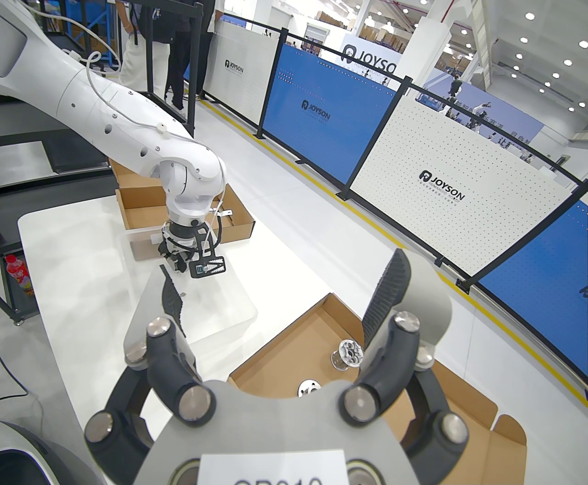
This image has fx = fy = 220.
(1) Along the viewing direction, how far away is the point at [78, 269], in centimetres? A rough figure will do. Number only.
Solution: 47
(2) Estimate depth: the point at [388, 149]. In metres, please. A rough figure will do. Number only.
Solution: 1.79
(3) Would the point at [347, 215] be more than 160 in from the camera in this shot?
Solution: no
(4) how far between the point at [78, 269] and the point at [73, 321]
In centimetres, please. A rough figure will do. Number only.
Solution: 13
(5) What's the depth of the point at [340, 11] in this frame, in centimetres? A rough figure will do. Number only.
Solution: 379
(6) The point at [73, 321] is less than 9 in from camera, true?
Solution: no
